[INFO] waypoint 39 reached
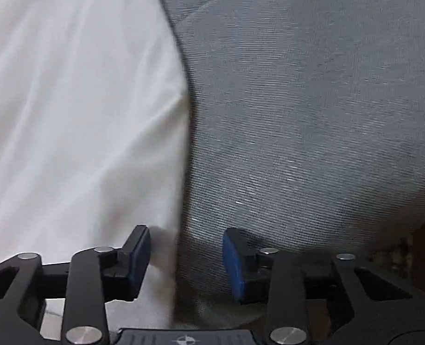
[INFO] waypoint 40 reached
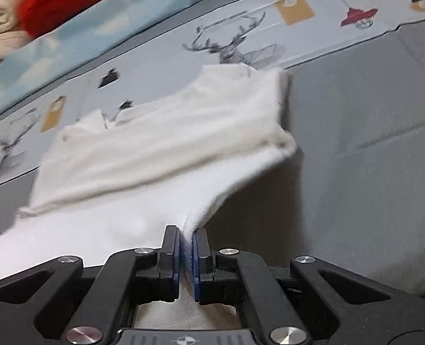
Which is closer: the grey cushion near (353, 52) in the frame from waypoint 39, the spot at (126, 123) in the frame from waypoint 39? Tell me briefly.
The grey cushion near (353, 52) in the frame from waypoint 39, it seems.

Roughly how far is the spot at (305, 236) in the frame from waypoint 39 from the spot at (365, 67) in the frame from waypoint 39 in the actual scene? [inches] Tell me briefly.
That's roughly 3.7 inches.

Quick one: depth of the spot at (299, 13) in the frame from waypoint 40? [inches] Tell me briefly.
That's 24.1 inches.

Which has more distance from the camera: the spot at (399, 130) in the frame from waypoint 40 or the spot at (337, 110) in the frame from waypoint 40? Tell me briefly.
Looks like the spot at (337, 110) in the frame from waypoint 40.

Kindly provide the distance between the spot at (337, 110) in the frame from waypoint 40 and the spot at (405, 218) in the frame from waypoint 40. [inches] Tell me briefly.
Roughly 7.1 inches in a straight line.

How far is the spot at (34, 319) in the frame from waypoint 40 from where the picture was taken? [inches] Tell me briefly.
I'd estimate 2.3 inches.

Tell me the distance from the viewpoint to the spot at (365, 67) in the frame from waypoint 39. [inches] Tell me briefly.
Roughly 6.6 inches.

